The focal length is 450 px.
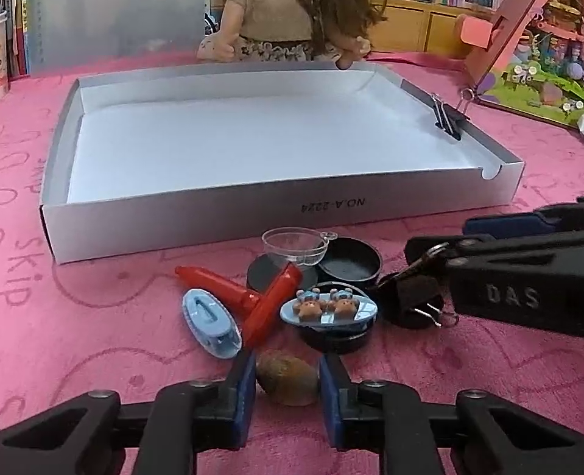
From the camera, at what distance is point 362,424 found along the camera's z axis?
0.095m

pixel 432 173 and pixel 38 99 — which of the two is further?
pixel 38 99

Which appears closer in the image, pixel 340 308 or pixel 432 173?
pixel 340 308

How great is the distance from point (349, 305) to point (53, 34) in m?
0.505

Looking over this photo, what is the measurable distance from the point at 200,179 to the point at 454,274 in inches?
7.45

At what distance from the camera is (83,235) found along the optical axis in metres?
0.207

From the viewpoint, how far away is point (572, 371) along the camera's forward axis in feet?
0.608

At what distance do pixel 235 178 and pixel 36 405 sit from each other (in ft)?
0.619

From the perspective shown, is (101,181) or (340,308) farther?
(101,181)

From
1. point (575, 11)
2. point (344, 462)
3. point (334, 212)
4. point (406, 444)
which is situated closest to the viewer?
point (406, 444)

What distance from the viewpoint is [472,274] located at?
14.1 centimetres

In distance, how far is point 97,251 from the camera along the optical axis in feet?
0.710

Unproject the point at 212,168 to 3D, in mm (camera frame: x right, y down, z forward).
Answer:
(-54, -46, 301)

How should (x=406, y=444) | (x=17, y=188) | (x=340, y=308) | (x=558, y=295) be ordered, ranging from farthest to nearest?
(x=17, y=188) > (x=340, y=308) > (x=558, y=295) > (x=406, y=444)

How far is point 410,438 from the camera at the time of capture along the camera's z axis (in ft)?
0.246

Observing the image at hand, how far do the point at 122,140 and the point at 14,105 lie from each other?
0.631 ft

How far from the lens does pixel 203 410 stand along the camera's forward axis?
3.70 inches

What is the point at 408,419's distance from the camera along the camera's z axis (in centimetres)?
8.2

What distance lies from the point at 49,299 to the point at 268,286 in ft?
0.352

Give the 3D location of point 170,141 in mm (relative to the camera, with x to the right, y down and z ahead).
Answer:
(-92, -73, 330)

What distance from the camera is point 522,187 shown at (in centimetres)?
32.8

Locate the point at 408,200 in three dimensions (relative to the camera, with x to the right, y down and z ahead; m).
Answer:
(0.069, -0.022, 0.264)

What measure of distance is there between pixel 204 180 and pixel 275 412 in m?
0.171
